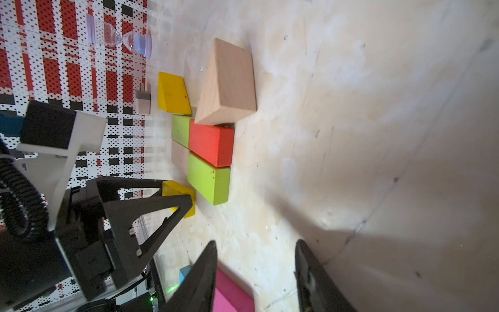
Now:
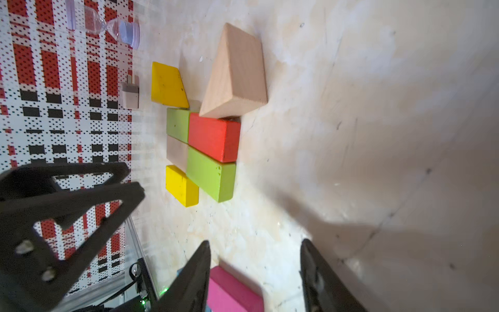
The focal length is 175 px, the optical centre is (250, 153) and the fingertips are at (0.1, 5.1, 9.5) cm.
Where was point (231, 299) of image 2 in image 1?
[224, 300]
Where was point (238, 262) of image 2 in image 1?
[232, 264]
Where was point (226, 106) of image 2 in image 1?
[217, 115]
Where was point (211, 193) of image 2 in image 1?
[207, 196]
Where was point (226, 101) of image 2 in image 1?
[215, 110]
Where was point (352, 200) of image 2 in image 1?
[328, 206]
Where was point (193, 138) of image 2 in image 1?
[192, 143]
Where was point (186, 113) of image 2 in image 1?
[187, 119]
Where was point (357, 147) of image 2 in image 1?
[333, 154]
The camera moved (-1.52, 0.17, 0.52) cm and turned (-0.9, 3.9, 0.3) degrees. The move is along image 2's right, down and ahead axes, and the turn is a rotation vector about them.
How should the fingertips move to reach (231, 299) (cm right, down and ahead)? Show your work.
Match in image 1: (224, 300)
Lens distortion: small
Without the rotation = (224, 300) rotated by (0.9, -3.9, -0.3) degrees = (213, 297)
Shift in x = 213 - 231 = -18 px
Pixels from centre = 213 - 250 = -37 px
Depth = (focal length * move right - pixels from centre * move ahead) / shift = (175 * (-1.52) - (-37) * 0.52) / (-18) = (-266 - (-19.24)) / (-18) = -246.76 / (-18) = 13.7 cm
Right of the camera ≈ -1.5 cm
Down from the camera ≈ 10.7 cm
Offset = (right, down, depth) - fingertips = (-1.5, 10.7, 13.7) - (0.1, 5.1, 9.5) = (-1.6, 5.6, 4.2) cm
Between the fingers? no
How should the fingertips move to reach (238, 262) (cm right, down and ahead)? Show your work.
Match in image 1: (232, 264)
Lens distortion: small
Without the rotation = (232, 264) rotated by (0.9, -3.9, -0.3) degrees = (221, 261)
Shift in x = 221 - 238 = -17 px
Pixels from centre = 221 - 250 = -29 px
Depth = (focal length * move right - pixels from centre * move ahead) / shift = (175 * (-1.52) - (-29) * 0.52) / (-17) = (-266 - (-15.08)) / (-17) = -250.92 / (-17) = 14.8 cm
Right of the camera ≈ -1.1 cm
Down from the camera ≈ 8.7 cm
Offset = (right, down, depth) - fingertips = (-1.1, 8.7, 14.8) - (0.1, 5.1, 9.5) = (-1.2, 3.6, 5.3) cm
Between the fingers? no
